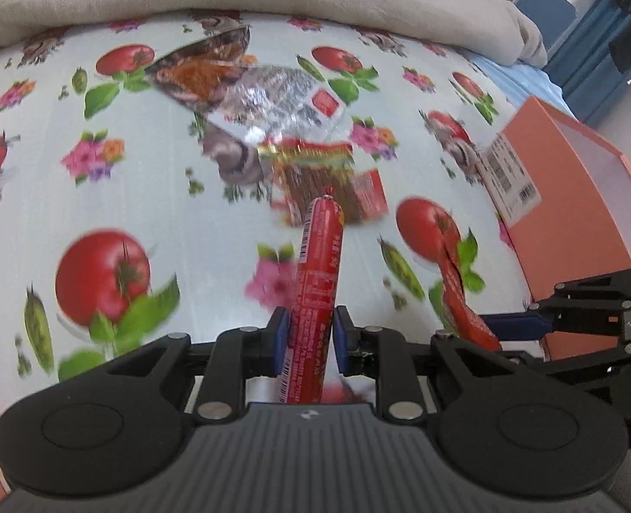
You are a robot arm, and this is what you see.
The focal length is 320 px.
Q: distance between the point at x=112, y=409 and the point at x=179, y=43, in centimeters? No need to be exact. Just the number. 38
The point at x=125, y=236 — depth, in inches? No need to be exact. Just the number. 7
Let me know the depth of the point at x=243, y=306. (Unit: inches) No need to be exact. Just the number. 7
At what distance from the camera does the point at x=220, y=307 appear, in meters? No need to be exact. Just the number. 0.19
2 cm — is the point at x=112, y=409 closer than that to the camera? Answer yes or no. No.
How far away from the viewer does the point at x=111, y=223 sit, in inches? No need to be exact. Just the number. 7
